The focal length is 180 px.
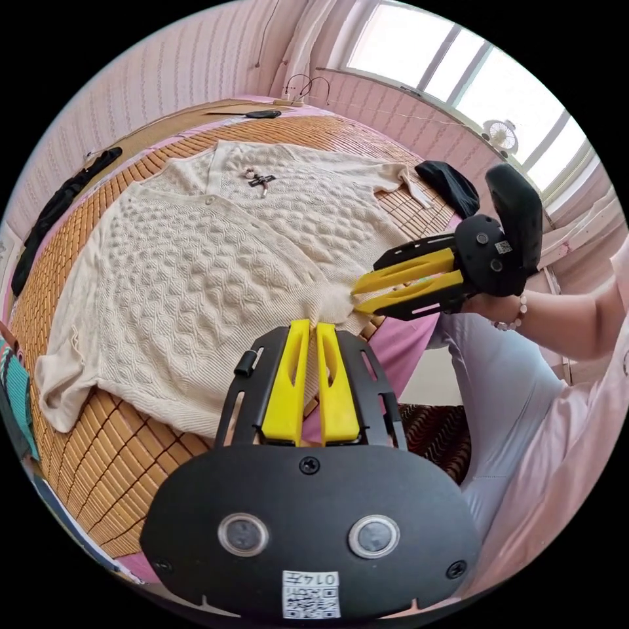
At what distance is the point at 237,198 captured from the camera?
28.2 centimetres

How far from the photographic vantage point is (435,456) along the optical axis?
29.2 cm

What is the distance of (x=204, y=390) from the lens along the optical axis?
0.580 ft

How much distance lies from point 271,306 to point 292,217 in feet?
0.545

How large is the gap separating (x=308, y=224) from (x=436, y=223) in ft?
1.213

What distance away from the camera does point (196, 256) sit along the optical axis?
0.729 ft

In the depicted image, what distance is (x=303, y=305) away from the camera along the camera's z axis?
0.232 meters

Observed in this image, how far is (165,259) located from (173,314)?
9.8 centimetres

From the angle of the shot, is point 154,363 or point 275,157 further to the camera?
point 275,157

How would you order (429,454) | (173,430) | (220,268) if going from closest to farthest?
(173,430) < (220,268) < (429,454)

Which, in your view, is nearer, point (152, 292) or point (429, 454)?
point (152, 292)

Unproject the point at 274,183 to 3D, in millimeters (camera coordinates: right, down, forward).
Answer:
(-88, -282, 312)

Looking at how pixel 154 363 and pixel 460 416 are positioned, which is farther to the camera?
pixel 460 416

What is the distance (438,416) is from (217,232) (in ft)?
2.095

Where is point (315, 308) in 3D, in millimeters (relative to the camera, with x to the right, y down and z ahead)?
(-2, -15, 232)

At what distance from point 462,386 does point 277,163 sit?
0.656 m

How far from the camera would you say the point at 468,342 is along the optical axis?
308 millimetres

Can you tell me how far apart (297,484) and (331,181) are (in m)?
0.469

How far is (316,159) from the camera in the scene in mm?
372

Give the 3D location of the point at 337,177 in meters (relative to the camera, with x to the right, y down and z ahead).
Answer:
(0.047, -0.331, 0.350)

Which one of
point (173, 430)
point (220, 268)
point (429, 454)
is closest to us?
point (173, 430)

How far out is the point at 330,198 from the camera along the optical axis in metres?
0.317

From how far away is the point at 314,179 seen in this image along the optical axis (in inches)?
13.12
